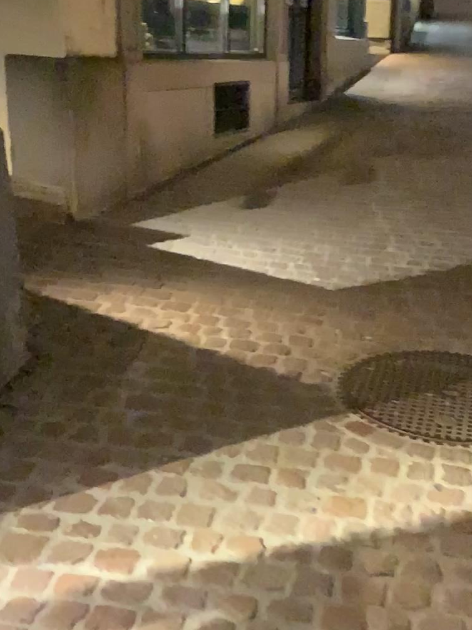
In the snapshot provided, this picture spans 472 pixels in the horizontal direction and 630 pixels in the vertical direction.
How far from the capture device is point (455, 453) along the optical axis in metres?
2.74

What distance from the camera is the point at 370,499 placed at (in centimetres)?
250

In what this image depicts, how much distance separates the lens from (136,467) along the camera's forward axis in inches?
104

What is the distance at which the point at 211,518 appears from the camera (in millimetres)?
2410

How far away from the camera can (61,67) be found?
4.88 m

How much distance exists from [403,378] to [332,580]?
3.75 ft

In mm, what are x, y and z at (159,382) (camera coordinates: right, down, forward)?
(-238, 211, 3130)

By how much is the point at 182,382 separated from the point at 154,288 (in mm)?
894

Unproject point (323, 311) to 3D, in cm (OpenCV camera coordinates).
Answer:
(33, -1, 377)

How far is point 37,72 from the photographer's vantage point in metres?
4.89

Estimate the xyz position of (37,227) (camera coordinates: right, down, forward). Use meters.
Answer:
(-0.90, -0.40, 4.69)

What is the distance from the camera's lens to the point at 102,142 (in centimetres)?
506

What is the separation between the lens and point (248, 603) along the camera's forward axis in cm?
211

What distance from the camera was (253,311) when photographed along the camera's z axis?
3740mm
